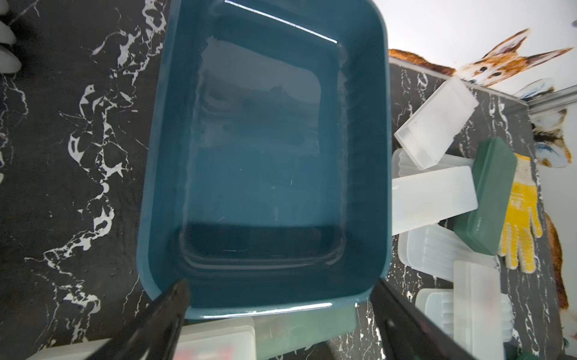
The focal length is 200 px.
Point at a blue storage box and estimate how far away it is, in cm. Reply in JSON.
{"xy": [265, 215], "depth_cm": 25.6}
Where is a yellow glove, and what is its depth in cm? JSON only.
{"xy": [521, 218], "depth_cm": 43.1}
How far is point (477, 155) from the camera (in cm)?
38.1
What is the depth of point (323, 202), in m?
0.284
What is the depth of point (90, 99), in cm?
21.2
